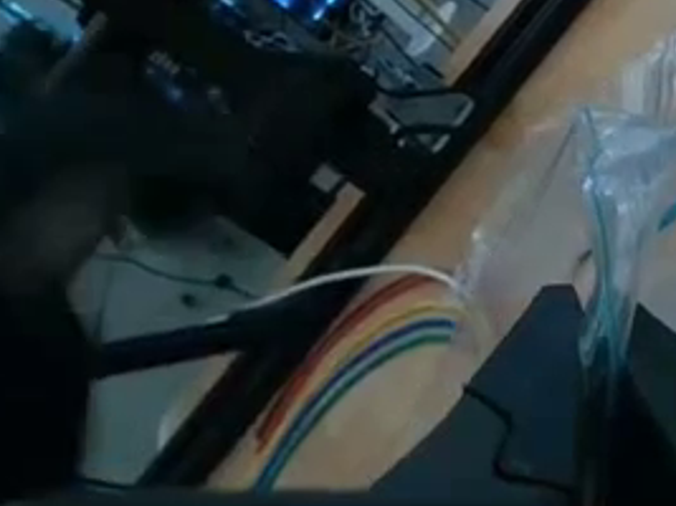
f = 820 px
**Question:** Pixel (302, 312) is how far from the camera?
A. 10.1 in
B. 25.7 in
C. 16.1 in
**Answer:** B. 25.7 in

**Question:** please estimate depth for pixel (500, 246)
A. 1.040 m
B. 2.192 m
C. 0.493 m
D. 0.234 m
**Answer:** C. 0.493 m

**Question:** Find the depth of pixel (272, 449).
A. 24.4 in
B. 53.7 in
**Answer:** A. 24.4 in

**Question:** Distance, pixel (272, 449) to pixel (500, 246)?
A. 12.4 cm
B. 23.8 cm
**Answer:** B. 23.8 cm

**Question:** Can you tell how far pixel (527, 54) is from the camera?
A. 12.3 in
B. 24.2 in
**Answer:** B. 24.2 in

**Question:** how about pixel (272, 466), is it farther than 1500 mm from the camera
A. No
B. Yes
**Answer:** A. No

